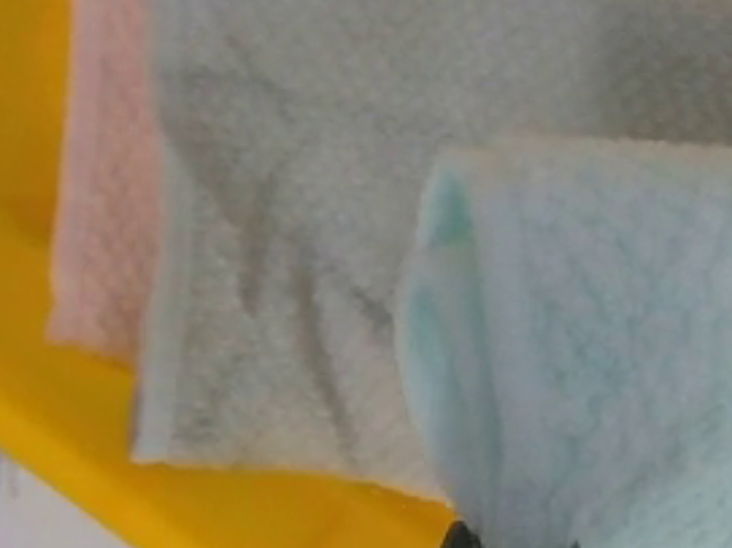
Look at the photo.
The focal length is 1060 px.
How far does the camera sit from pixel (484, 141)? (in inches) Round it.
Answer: ~9in.
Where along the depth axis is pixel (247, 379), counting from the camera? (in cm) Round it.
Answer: ~25cm.
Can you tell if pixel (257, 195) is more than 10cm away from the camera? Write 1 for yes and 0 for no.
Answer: 1
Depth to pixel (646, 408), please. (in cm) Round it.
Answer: ~15cm.
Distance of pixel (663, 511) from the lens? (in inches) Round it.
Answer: ~6in.
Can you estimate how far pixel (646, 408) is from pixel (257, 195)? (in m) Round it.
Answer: ~0.11m.
